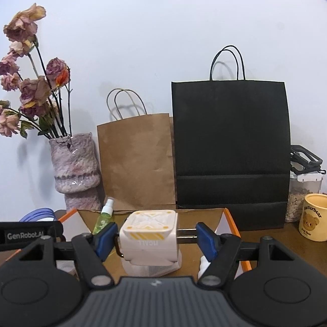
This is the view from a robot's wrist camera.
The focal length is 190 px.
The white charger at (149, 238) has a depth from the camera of 5 inches.
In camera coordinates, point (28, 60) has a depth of 21 inches.
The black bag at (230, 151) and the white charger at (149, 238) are 12 inches apart.
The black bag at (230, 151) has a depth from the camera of 14 inches.
